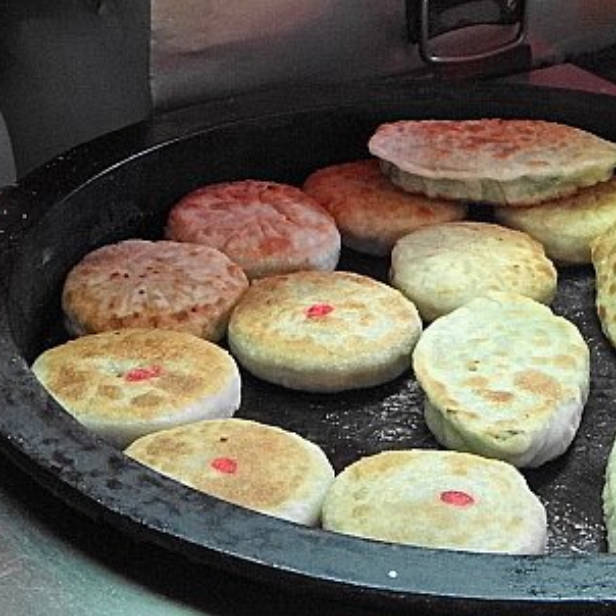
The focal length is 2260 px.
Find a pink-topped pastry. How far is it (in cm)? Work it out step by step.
Location: (260, 227)
Edge pixels: (172, 209), (341, 243)
Span in pixels = √((341 − 172)² + (243 − 209)²) = 172 px
Real span ≈ 8.8 cm
Depth = focal length × real span / span in pixels = 2260 × 8.8 / 172 = 115.6 cm
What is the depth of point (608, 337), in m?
1.122
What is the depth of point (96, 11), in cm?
117.9
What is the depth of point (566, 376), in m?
1.052
